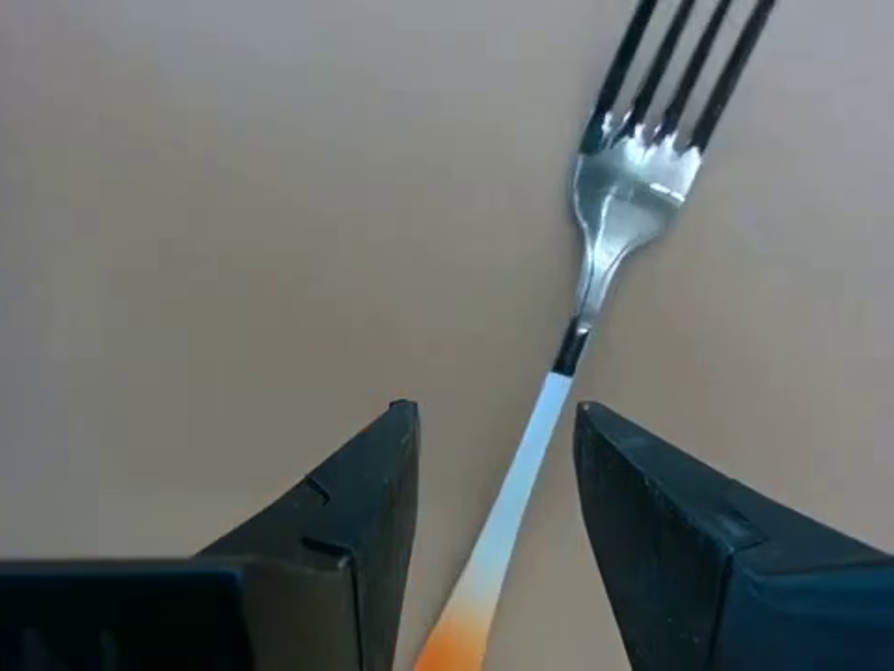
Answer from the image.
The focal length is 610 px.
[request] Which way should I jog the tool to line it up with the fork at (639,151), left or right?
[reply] right
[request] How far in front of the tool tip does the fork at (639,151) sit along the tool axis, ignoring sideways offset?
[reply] 6.7 centimetres
